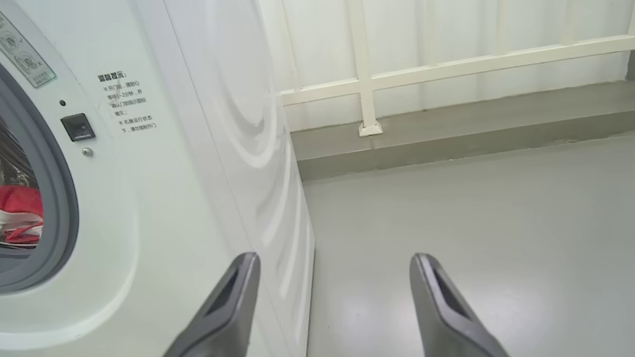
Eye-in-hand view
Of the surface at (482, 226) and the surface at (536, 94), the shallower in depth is the surface at (482, 226).
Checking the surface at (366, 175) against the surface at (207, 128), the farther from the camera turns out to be the surface at (366, 175).
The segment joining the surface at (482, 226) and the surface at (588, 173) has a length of 31.8 centimetres.
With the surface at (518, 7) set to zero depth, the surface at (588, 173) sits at -19.5 centimetres.
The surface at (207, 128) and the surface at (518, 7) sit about 107.6 centimetres from each other.
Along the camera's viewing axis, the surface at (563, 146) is 101.6 centimetres out.
